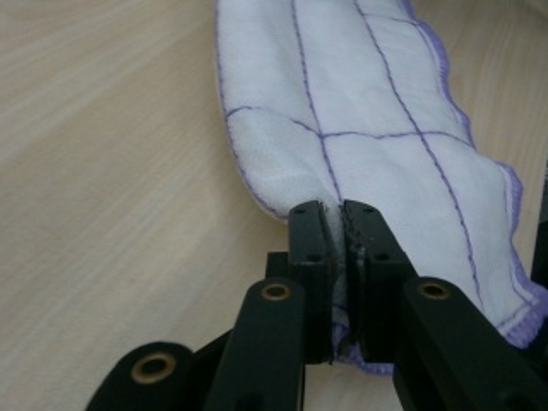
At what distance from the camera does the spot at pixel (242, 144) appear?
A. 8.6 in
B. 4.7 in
B
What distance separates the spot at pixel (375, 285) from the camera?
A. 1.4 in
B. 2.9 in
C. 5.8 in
B
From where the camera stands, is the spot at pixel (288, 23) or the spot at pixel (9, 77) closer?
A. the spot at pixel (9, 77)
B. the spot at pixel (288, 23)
A
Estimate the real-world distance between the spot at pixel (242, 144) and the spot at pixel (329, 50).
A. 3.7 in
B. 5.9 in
A
